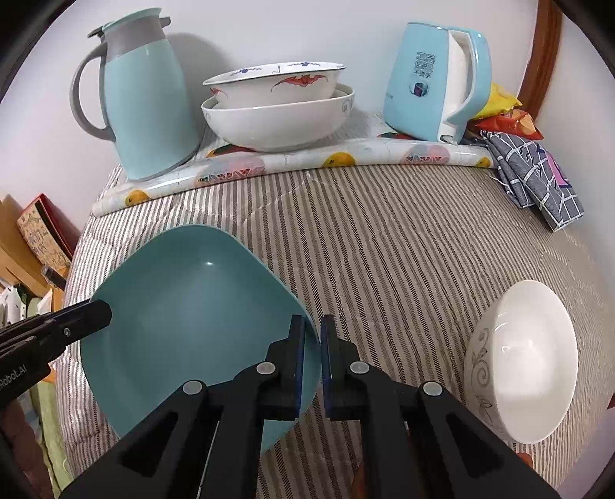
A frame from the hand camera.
Question: Depth estimate for the point at <344, 243>, please. No need to be exact.
Answer: around 205 mm

Question: I need the actual distance from the point at <133, 113> to the point at <456, 281>, not the on-screen one. No need to be exact.
Answer: around 388 mm

Question: Estimate how far from the lens the point at <228, 347> is. No need to be exact.
Answer: around 139 mm

Question: What's the distance to the point at <247, 377> from the camera position? No need to be exact.
Answer: around 71 mm

Question: What is the depth value of the point at <253, 388>? No need to be exact.
Answer: around 66 mm

Question: Identify the one closer to the camera: the point at <266, 151> or the point at <456, 281>.
Answer: the point at <456, 281>

Question: camera to the point at <133, 113> distance pls
No need to be exact.
Answer: around 174 mm

Question: what's the real distance the point at <344, 243> to the point at <247, 377>
No need to be exact.
Answer: around 153 mm

